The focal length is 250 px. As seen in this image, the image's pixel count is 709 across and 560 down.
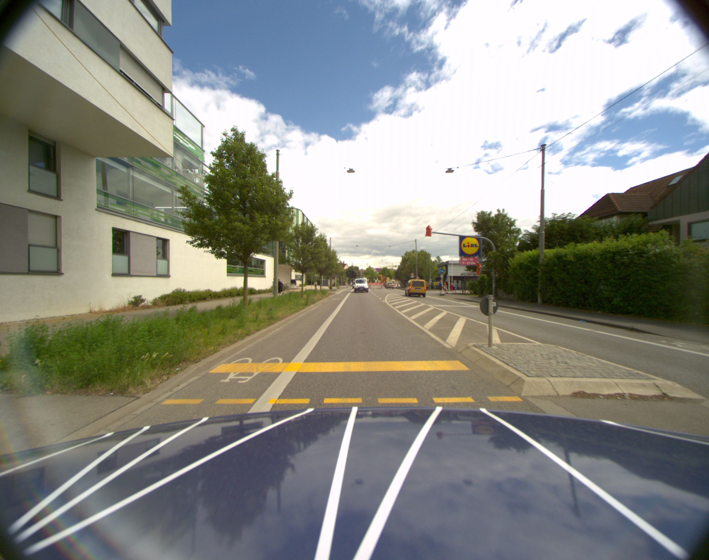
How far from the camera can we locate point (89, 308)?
1070cm

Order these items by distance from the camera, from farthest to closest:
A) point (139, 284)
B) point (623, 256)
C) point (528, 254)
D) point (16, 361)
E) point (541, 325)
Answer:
point (528, 254), point (139, 284), point (623, 256), point (541, 325), point (16, 361)

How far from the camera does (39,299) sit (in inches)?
357

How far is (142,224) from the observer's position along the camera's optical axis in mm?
13269

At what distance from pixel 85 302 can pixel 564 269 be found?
2322cm

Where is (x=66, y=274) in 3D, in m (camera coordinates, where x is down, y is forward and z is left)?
(-0.33, 9.88, 11.48)

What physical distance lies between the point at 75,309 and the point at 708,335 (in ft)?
72.6

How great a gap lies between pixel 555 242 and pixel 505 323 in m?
13.4

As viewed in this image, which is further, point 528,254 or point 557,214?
point 557,214

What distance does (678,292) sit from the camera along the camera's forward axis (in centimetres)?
891

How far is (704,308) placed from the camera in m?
8.47

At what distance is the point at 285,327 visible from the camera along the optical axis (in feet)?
30.7

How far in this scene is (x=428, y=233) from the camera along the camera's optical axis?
20.9 metres

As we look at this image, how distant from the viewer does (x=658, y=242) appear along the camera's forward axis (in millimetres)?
10095

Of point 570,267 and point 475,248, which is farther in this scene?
point 475,248

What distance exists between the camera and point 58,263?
965 centimetres

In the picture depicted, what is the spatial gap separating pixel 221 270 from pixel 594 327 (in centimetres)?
2328

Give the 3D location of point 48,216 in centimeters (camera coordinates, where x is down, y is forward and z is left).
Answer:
(-244, 924, 1143)

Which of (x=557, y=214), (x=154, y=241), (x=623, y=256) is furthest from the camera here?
(x=557, y=214)

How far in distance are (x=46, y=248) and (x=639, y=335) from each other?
20.9 meters

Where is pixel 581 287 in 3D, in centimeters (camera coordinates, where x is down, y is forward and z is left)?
(26, 1281, -1158)

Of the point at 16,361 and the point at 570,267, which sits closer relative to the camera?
the point at 16,361

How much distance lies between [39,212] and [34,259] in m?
1.71
